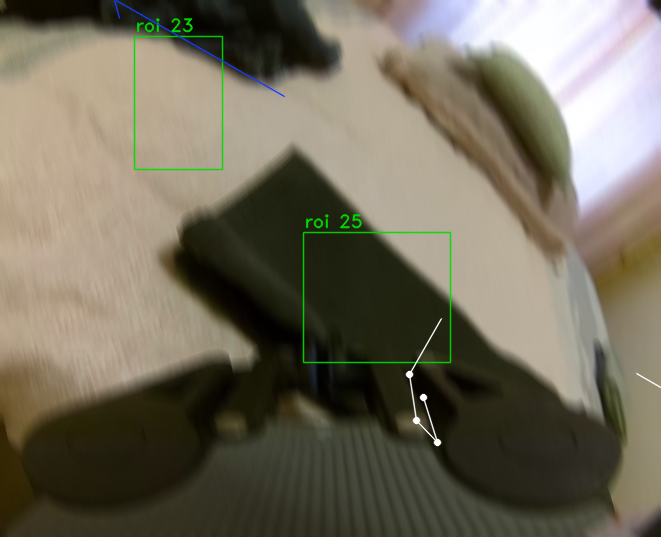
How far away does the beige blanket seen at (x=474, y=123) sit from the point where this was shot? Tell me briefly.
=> I'd say 60.4 cm.
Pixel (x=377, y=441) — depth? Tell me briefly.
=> That's 5.8 cm.
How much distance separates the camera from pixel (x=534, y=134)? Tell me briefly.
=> 59.1 cm from the camera.
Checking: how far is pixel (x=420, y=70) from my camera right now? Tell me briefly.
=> Maybe 56.9 cm.
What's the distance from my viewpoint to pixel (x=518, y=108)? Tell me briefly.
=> I'd say 57.7 cm.
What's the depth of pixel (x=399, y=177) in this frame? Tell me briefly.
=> Maybe 31.0 cm.
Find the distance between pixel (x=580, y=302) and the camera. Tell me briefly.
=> Roughly 72.1 cm.
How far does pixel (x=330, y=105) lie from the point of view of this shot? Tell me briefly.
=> Roughly 30.7 cm.
